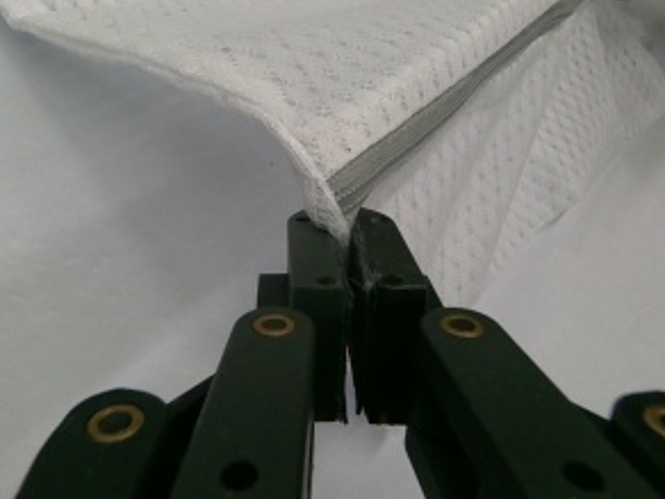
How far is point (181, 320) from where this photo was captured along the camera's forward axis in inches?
5.21

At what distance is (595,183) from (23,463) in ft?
0.80

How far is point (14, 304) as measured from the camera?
0.378 feet

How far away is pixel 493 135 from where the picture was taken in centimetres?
19.4

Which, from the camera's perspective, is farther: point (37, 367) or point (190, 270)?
point (190, 270)

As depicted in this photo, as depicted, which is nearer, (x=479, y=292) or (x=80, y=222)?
(x=80, y=222)

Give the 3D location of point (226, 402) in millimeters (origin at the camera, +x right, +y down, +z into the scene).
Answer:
(-13, 18, 59)

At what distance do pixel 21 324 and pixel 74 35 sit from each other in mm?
74

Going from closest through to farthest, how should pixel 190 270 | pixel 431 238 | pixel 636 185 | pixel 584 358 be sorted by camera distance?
pixel 190 270
pixel 431 238
pixel 584 358
pixel 636 185

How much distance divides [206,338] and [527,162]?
0.15 metres

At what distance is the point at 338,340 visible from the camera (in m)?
0.08

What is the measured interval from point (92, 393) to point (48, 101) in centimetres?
8.3

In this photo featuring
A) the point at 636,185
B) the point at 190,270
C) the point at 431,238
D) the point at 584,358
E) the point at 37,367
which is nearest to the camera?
the point at 37,367

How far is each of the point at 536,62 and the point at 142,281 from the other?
0.19 m

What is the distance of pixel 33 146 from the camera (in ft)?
0.42

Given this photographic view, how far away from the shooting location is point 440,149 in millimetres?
174

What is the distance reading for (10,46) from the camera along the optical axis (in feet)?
0.44

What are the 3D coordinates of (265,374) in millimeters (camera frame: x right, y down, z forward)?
(-9, 16, 64)

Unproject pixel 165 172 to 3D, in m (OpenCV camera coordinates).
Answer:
(-0.050, -0.023, 0.144)

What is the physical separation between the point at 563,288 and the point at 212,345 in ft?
0.47

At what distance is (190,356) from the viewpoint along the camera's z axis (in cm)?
13.0

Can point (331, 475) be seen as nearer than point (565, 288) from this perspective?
Yes

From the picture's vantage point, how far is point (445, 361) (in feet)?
0.22
